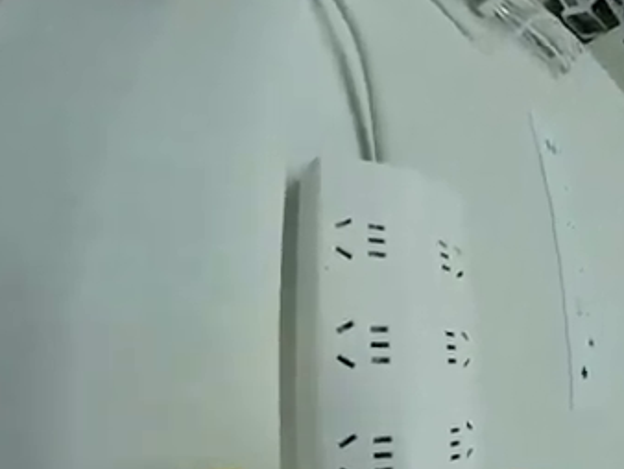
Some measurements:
The power strip at (381, 394) is at a depth of 6in.
From where the picture was taken, the surface at (211, 156) is about 8in away.
The estimated depth of the surface at (495, 122) from the camera is 13in.
The surface at (490, 82) has a depth from the camera of 14in.
Of the surface at (205, 442) and the surface at (390, 180), the one in front from the camera's view is the surface at (205, 442).
